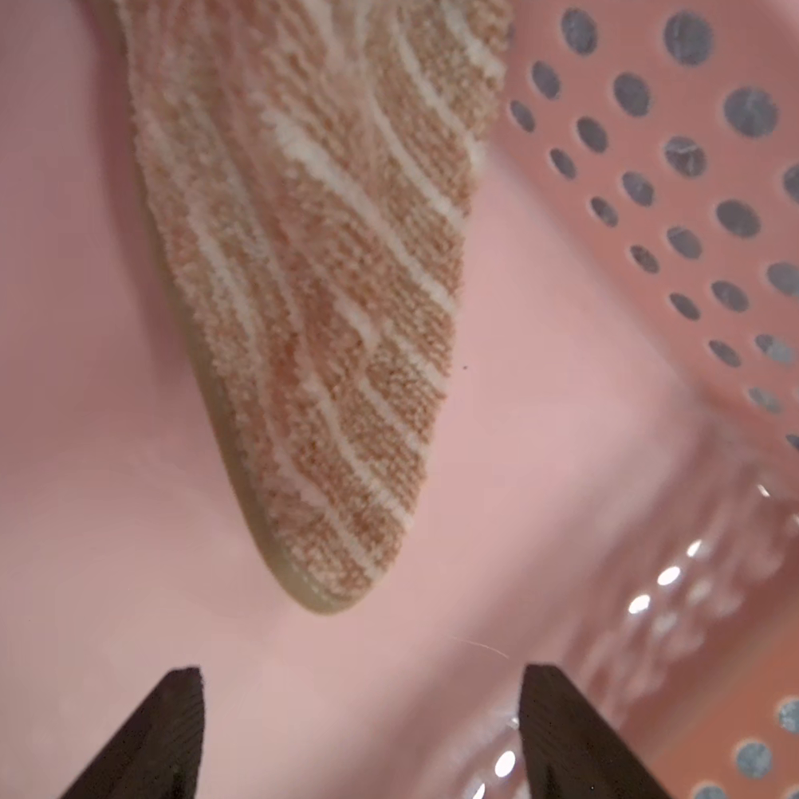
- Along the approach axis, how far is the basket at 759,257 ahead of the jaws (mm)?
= 41
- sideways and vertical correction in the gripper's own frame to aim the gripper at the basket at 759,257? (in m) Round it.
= right by 0.08 and up by 0.06
